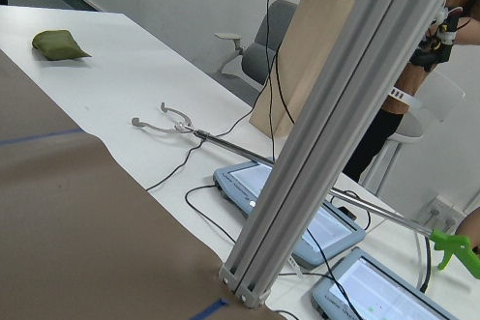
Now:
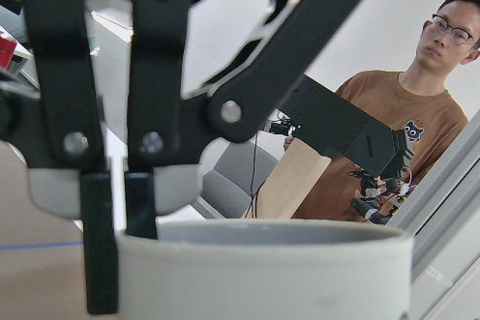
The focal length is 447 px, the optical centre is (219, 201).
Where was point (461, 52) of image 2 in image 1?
out of view
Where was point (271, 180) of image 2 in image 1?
[289, 37]
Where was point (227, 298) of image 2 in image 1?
out of view
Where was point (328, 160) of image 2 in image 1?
out of view
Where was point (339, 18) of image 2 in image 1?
out of view
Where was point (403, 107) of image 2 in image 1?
out of view
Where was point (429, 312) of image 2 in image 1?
out of view
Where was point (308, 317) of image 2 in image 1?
out of view
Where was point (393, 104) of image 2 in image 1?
out of view
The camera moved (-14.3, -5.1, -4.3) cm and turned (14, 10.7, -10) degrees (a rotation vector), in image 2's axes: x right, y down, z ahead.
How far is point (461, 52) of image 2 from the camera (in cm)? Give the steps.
Match in image 1: out of view, so can't triangulate
Depth by eye ≈ 155.6 cm
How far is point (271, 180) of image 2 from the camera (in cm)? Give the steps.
Match in image 1: (289, 37)
Lens distortion: small
Corrected for the turn = (289, 37) rotated by (-14, -10.7, 10) degrees = (220, 161)
Parallax in x = 220 - 271 = -51 px
Pixels from centre = 220 - 219 = 1 px
Depth = (focal length * move right - pixels from centre * move ahead) / parallax = (447 * (-14.3) - 1 * (-4.3)) / (-51) = (-6392.1 - (-4.3)) / (-51) = -6387.8 / (-51) = 125.3 cm
